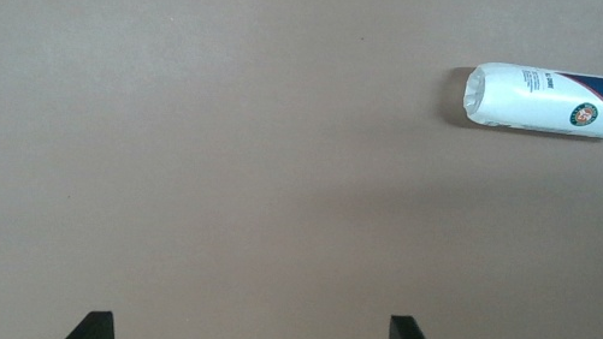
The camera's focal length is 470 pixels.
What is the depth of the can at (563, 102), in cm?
54.8
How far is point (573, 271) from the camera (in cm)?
64.6
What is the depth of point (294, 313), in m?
0.657
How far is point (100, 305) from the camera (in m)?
0.656
